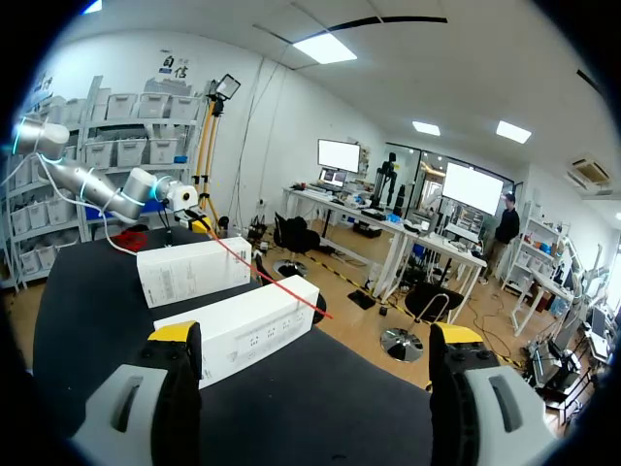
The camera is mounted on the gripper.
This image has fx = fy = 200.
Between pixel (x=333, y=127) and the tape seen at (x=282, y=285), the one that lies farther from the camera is pixel (x=333, y=127).
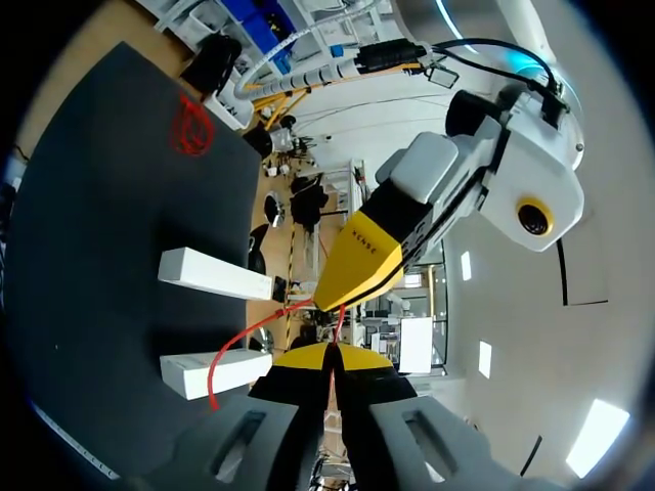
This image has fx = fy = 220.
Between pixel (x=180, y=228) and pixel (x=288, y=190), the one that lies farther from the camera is pixel (x=288, y=190).
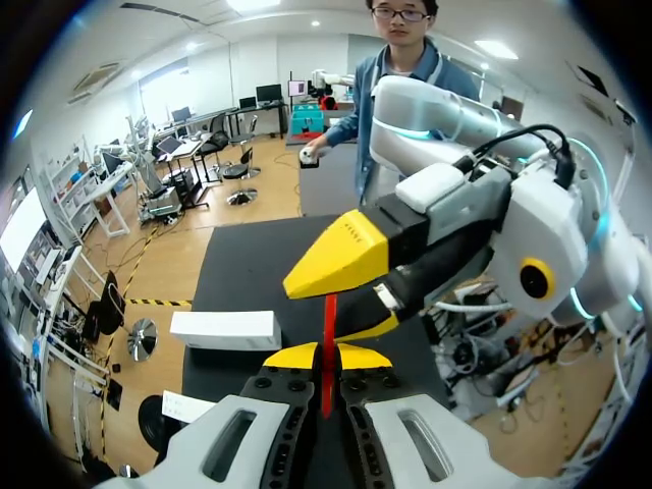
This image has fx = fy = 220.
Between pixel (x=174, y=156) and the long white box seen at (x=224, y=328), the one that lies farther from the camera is pixel (x=174, y=156).
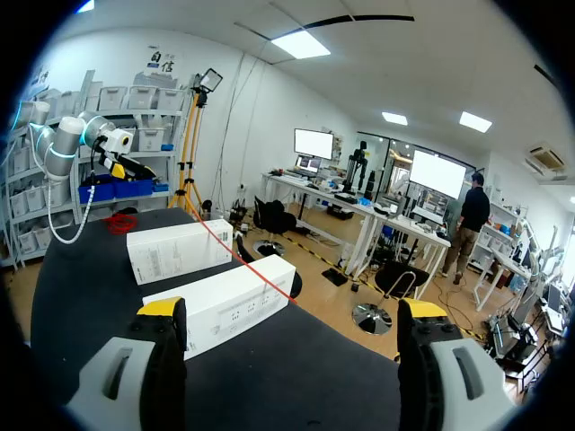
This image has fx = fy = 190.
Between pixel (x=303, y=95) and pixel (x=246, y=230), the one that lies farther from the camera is pixel (x=303, y=95).
